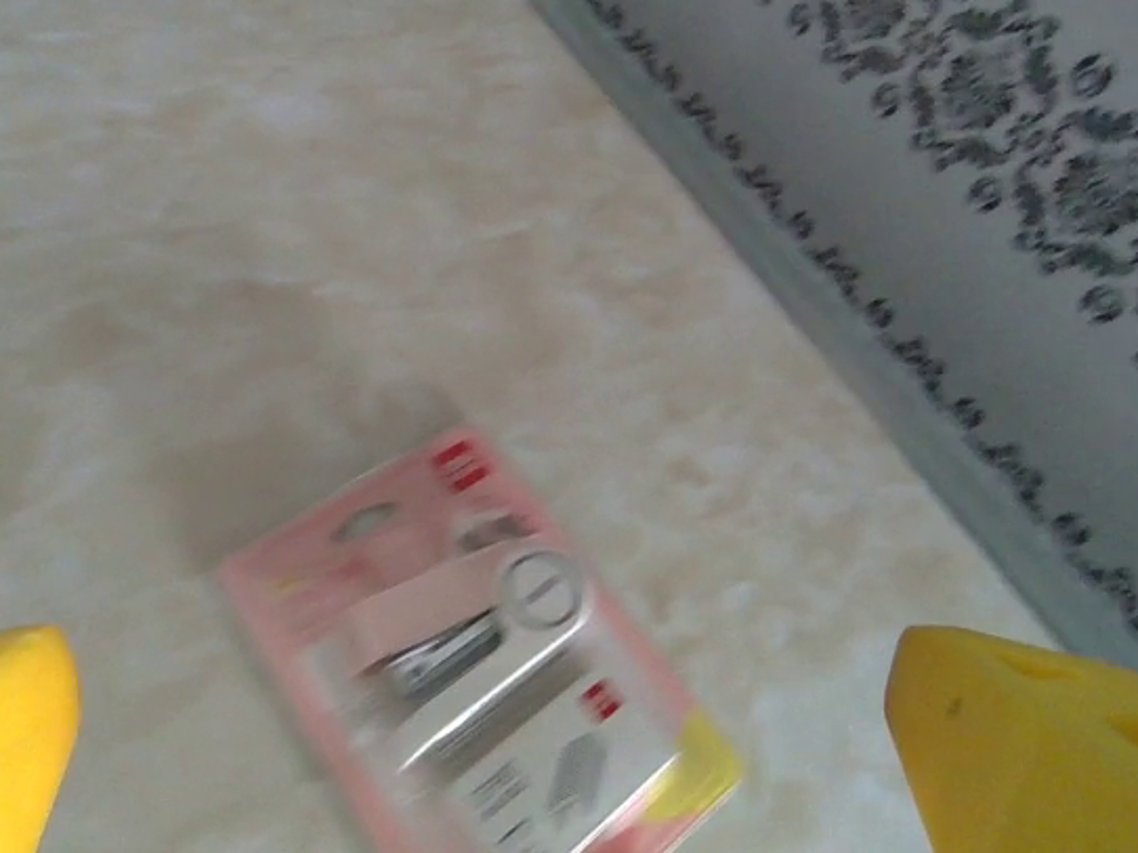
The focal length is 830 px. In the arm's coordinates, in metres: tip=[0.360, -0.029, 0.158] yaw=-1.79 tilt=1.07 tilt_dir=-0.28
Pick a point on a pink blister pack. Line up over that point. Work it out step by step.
Pink blister pack: at (481, 667)
Spot straight below the gripper: (418, 822)
Offset right in the picture ≈ 0.014 m
Offset up in the picture ≈ 0.034 m
Picture right, in the arm's axes = (cos(yaw), sin(yaw)) = (cos(-1.79), sin(-1.79)) = (-0.217, -0.976)
Picture up, in the arm's axes = (-sin(yaw), cos(yaw)) = (0.976, -0.217)
Move = offset right × picture right + offset up × picture up = 0.014 × (-0.217, -0.976) + 0.034 × (0.976, -0.217) = (0.030, -0.021) m
Goal = tip + move = (0.360, -0.029) + (0.030, -0.021) = (0.390, -0.050) m
Length of the move = √(0.030² + (-0.021)²) = 0.037 m
Lined up before moving (within 0.02 m)? 0.037 ≥ 0.02, so no
